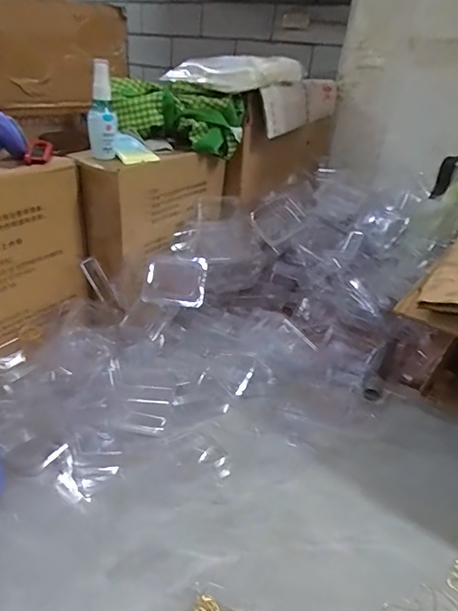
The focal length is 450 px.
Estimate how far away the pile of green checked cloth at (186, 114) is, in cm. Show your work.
Edges: (112, 102), (242, 129)
Physical size ≈ 21.3 cm
Apparent size = sqrt((242 - 112)^2 + (129 - 102)^2) = 133 px
Depth = focal length * physical size / apparent size = 450 * 21.3 / 133 = 72.1 cm
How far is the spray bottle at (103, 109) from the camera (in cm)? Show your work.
Edges: (102, 59), (101, 160)
Physical size ≈ 13.9 cm
Apparent size = sqrt((102 - 101)^2 + (160 - 59)^2) = 101 px
Depth = focal length * physical size / apparent size = 450 * 13.9 / 101 = 61.9 cm
